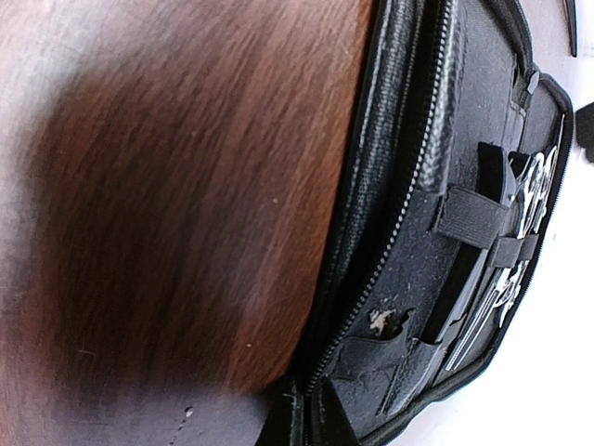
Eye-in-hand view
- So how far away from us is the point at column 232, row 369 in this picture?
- Approx. 76 millimetres.
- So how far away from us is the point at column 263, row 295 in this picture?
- Approx. 74 millimetres.
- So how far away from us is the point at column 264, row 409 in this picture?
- Approx. 91 millimetres.
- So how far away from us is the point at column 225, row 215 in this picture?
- Approx. 61 millimetres.
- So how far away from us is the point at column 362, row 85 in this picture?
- Approx. 70 millimetres.
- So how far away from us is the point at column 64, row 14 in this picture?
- Approx. 31 millimetres.
